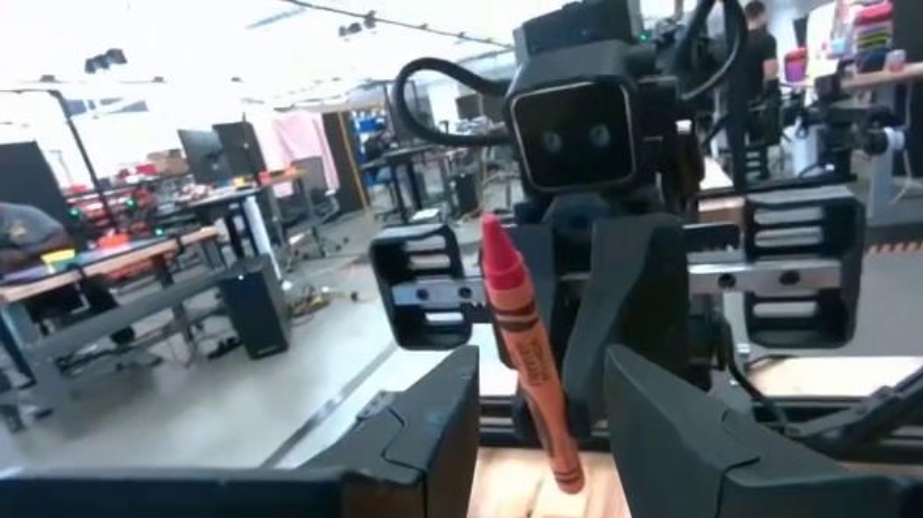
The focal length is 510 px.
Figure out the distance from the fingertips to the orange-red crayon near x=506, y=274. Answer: The straight-line distance between the gripper tips and the orange-red crayon near x=506, y=274 is 2.7cm.
